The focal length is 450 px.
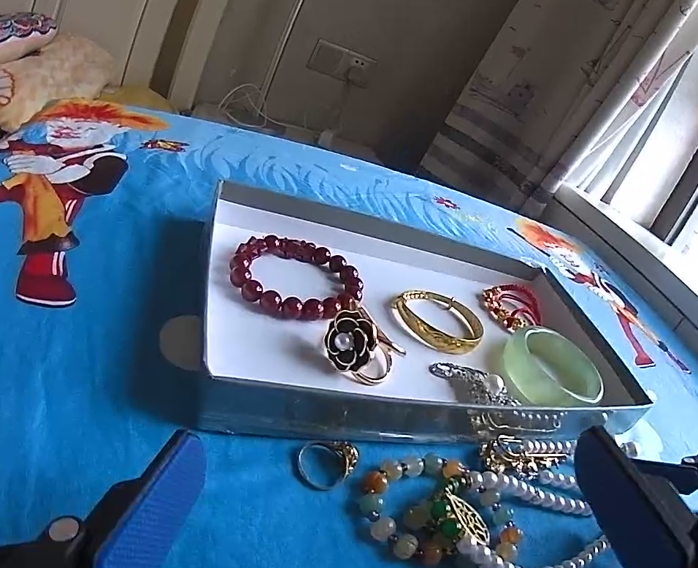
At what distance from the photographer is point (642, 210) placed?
953 mm

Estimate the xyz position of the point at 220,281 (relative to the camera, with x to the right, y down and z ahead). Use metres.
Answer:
(-0.070, -0.002, 0.238)

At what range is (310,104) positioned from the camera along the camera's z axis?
3.760ft

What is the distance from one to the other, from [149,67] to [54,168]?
0.877 meters

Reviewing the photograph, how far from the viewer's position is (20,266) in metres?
0.189

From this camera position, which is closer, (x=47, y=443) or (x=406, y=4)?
(x=47, y=443)

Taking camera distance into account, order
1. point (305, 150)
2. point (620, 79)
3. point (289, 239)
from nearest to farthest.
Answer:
point (289, 239) < point (305, 150) < point (620, 79)

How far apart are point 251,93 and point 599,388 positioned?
3.494ft

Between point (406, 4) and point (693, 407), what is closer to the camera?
point (693, 407)

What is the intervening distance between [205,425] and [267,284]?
10.9 cm

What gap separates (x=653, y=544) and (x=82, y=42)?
1195 mm

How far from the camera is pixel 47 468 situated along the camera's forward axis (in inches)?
4.77

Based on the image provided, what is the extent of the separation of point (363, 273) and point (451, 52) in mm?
1089

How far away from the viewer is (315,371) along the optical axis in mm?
212

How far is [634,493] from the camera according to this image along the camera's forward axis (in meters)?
0.069

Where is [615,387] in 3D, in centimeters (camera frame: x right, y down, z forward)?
(19.7, 7.5, 28.5)

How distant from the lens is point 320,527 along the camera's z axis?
0.483 ft

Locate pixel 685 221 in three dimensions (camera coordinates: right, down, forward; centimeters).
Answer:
(86.2, -17.5, 91.7)

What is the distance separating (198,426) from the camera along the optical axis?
160mm

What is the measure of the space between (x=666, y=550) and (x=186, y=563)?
0.133 m

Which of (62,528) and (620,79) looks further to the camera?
(620,79)

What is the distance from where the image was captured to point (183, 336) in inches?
7.92

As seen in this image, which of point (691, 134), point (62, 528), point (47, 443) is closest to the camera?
point (62, 528)
